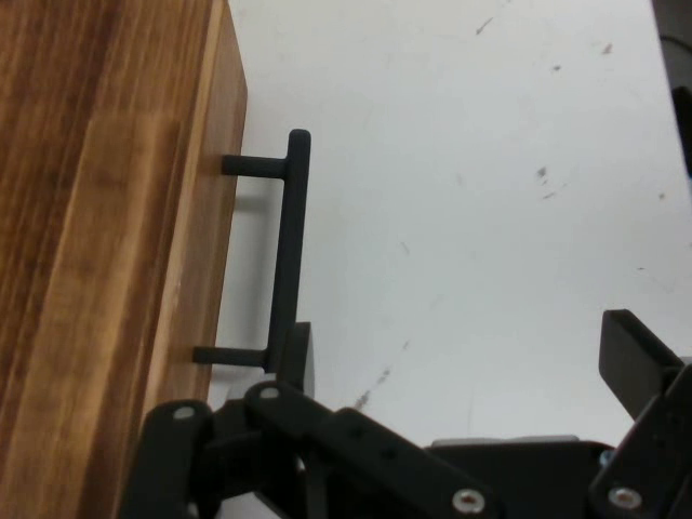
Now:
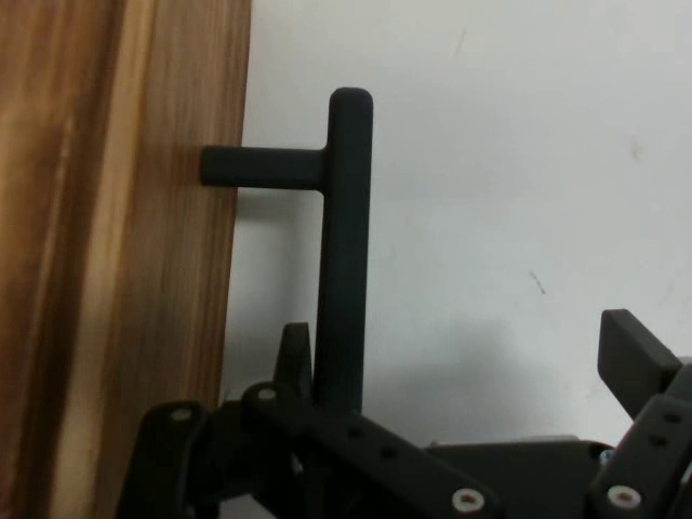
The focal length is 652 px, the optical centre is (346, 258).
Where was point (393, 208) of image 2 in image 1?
[324, 205]
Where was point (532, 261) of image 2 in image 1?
[400, 235]
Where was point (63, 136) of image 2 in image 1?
[177, 128]
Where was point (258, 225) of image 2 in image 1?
[246, 212]
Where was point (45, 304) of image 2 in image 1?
[170, 190]
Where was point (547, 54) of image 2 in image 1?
[413, 128]
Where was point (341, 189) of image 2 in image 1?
[294, 175]
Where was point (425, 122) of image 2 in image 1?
[344, 161]
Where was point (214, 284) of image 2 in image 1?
[222, 233]
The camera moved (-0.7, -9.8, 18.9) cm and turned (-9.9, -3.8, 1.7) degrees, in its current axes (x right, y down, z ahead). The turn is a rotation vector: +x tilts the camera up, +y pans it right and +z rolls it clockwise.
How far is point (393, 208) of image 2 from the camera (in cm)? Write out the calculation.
In image 1: (324, 205)
Lens distortion: small
Corrected for the turn = (324, 205) rotated by (9.9, 3.8, -1.7) degrees = (364, 89)
Shift in y = 89 - 208 = -119 px
Pixels from centre = 89 - 258 = -169 px
Depth = (focal length × move down - pixels from centre × move ahead) / shift = (652 × (-9.8) - (-169) × 18.9) / (-119) = (-6389.6 - (-3194.1)) / (-119) = -3195.5 / (-119) = 26.9 cm
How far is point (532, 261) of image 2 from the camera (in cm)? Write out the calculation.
In image 1: (400, 235)
Lens distortion: small
Corrected for the turn = (400, 235) rotated by (9.9, 3.8, -1.7) degrees = (443, 117)
Shift in y = 117 - 261 = -144 px
Pixels from centre = 117 - 258 = -141 px
Depth = (focal length × move down - pixels from centre × move ahead) / shift = (652 × (-9.8) - (-141) × 18.9) / (-144) = (-6389.6 - (-2664.9)) / (-144) = -3724.7 / (-144) = 25.9 cm
